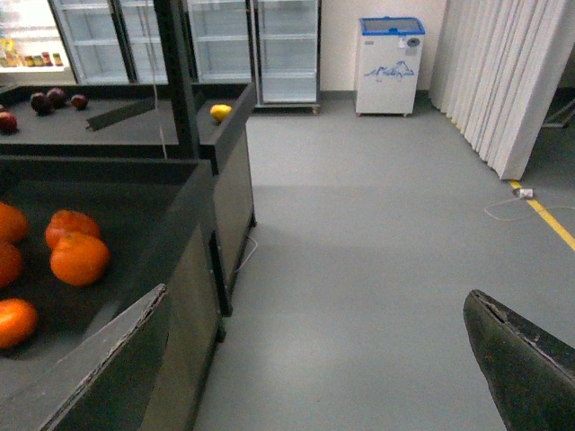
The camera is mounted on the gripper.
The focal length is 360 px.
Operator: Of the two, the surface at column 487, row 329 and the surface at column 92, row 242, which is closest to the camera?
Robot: The surface at column 487, row 329
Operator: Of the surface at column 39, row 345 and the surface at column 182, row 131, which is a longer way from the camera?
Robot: The surface at column 182, row 131
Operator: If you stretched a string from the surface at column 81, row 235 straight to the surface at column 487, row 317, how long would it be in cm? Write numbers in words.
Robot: Seventy-seven centimetres
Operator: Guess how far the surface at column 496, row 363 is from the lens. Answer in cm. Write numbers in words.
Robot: Nine centimetres
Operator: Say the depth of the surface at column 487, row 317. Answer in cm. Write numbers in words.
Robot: Nine centimetres
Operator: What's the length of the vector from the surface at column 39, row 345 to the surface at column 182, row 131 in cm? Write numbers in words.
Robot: Fifty-eight centimetres
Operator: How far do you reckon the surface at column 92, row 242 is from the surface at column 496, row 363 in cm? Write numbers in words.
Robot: Seventy-five centimetres
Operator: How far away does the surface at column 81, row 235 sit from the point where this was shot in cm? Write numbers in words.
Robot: Seventy centimetres
